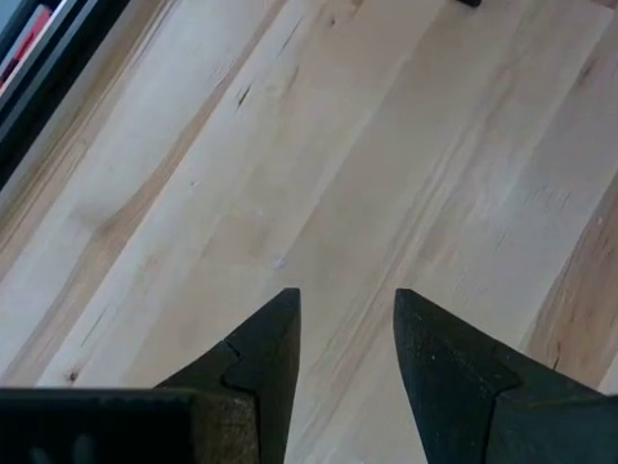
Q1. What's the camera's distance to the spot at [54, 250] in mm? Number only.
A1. 262

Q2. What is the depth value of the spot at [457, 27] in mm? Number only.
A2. 253

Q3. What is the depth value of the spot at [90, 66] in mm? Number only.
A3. 279

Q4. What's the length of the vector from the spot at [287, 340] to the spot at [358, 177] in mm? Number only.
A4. 177

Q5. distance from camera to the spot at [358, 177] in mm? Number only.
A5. 246

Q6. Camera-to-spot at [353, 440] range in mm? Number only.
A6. 225

